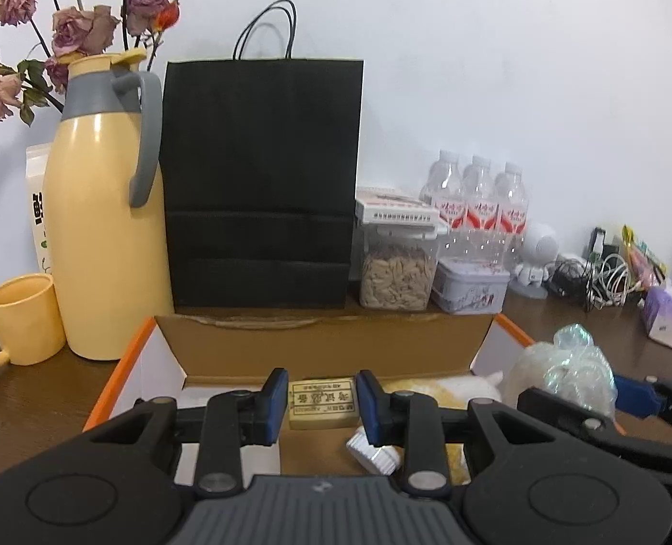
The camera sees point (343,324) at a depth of 0.310 metres.
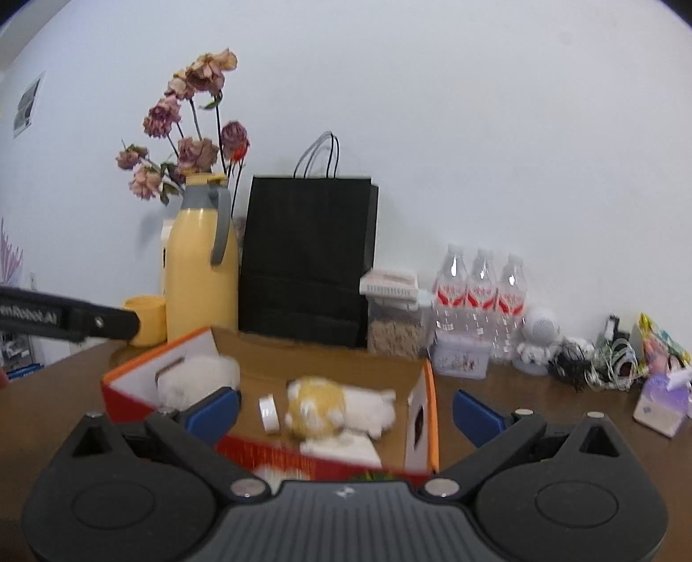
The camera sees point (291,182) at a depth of 0.616 metres.
